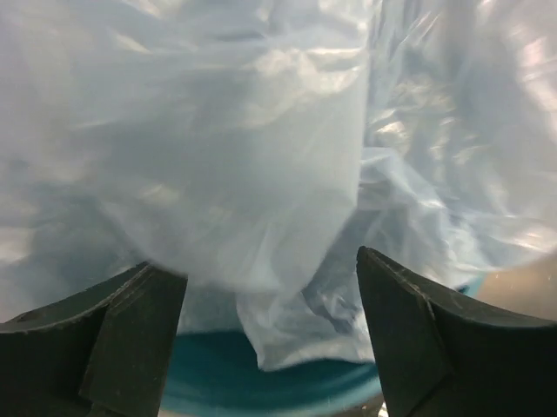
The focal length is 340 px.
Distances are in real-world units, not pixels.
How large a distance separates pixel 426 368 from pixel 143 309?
0.078m

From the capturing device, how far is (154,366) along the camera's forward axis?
0.357ft

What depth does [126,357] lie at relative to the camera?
0.089 meters

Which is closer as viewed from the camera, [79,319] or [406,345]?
[79,319]

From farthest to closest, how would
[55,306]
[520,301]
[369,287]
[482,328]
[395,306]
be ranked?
[520,301]
[369,287]
[395,306]
[55,306]
[482,328]

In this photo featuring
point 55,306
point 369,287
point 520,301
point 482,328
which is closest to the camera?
point 482,328

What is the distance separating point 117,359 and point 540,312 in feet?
2.048

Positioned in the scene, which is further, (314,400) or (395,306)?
(314,400)

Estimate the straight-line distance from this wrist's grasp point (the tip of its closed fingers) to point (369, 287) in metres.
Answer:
0.044

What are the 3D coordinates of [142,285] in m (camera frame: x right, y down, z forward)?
(-0.040, 0.022, 0.099)

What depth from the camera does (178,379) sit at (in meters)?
0.140

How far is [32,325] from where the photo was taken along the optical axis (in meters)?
0.063

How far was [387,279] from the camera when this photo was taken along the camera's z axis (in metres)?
0.110

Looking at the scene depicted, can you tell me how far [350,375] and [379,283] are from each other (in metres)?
0.064

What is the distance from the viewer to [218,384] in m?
0.146

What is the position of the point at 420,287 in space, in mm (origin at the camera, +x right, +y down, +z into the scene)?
(39, 22, 94)

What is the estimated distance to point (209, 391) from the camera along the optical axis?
14.2 centimetres

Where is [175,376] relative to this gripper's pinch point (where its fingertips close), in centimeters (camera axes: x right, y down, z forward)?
(-4.0, 5.1, -0.9)

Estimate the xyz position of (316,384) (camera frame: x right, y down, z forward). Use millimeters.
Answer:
(17, 79, 155)

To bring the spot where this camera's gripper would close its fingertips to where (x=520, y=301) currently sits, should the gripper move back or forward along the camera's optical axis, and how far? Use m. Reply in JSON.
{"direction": "forward", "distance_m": 0.359}

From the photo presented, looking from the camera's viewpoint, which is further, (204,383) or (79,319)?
(204,383)

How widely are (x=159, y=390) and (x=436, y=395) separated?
0.285 feet

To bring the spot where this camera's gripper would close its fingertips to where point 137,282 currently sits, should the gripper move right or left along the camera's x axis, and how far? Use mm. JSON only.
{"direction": "left", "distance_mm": 38}

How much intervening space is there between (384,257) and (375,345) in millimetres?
32

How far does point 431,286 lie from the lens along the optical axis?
9.6 centimetres

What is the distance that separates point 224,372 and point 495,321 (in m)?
0.120

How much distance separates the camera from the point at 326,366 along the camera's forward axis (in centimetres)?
16.2
